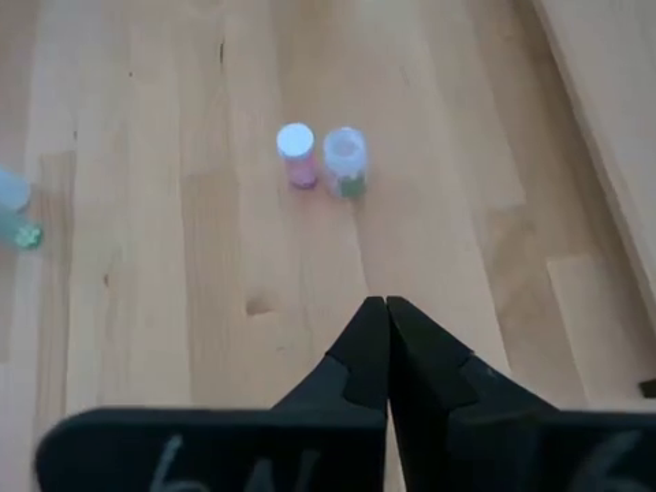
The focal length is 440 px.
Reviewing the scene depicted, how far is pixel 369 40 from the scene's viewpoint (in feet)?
1.37

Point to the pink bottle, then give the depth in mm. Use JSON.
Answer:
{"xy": [297, 153], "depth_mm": 317}

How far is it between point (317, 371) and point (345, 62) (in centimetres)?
39.3

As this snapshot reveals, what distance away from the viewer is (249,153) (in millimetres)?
390

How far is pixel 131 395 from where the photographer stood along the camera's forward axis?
0.34m

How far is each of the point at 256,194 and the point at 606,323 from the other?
29.2 cm

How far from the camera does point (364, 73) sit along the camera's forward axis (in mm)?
407

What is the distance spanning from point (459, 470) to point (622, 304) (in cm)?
34.2

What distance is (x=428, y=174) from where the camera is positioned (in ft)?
1.22

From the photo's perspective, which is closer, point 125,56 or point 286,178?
point 286,178

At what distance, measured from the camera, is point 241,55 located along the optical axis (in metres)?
0.42

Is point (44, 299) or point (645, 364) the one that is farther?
point (44, 299)

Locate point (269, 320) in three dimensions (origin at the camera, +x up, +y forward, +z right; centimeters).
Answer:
(-5.8, 34.6, -4.5)

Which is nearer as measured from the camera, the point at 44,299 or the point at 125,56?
the point at 44,299

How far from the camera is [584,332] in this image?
0.32 m

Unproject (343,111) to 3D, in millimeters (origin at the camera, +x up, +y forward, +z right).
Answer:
(120, 396, 14)

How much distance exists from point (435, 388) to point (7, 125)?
49.4 centimetres

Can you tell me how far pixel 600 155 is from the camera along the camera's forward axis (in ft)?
1.04
